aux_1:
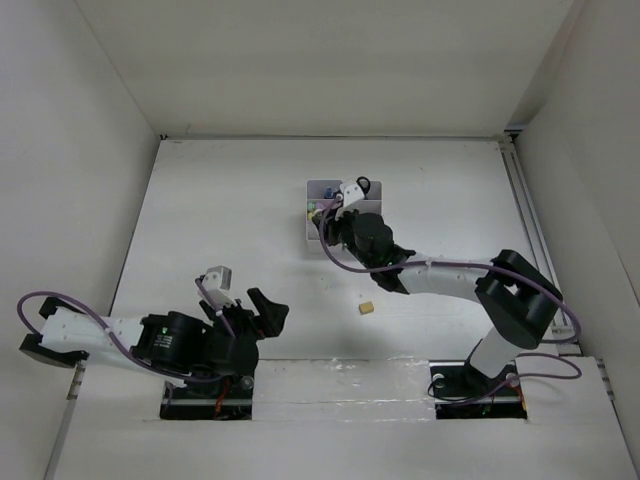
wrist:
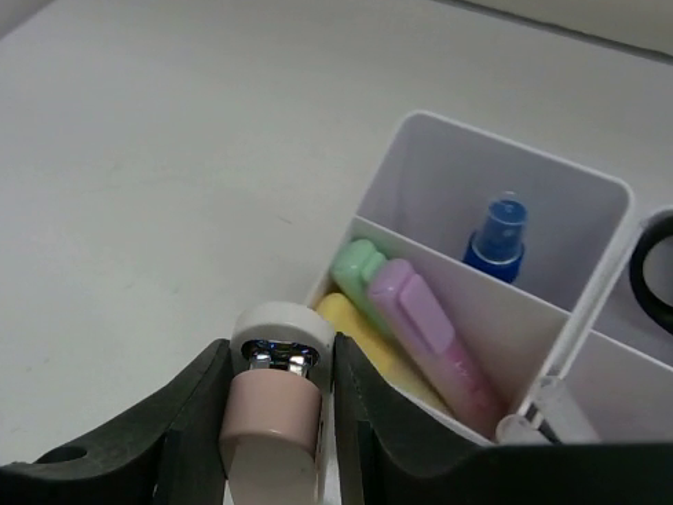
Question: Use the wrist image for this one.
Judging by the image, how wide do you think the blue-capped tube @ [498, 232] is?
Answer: about 0.018m

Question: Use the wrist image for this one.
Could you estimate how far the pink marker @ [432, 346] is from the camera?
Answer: about 0.228m

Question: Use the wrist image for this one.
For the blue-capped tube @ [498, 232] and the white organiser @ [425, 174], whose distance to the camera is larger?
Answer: the white organiser

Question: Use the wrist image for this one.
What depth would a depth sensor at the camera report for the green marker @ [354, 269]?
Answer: about 0.225m

